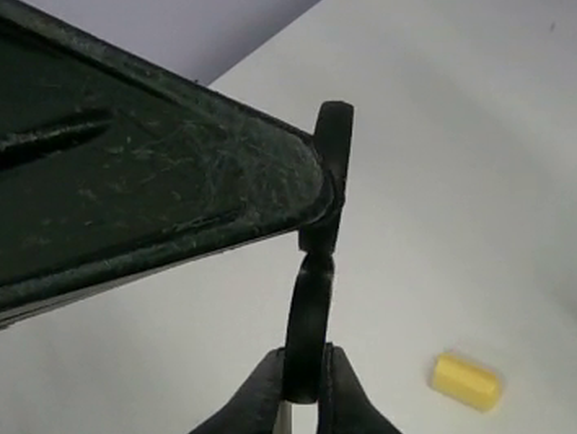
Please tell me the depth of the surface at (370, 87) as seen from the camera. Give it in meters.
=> 0.535 meters
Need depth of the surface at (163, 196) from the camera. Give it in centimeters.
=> 10.0 centimeters
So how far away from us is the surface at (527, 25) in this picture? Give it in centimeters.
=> 51.4 centimeters
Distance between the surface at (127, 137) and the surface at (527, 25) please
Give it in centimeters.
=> 48.5 centimeters
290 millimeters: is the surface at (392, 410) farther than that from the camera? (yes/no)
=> yes
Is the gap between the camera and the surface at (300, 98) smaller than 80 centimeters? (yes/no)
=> yes
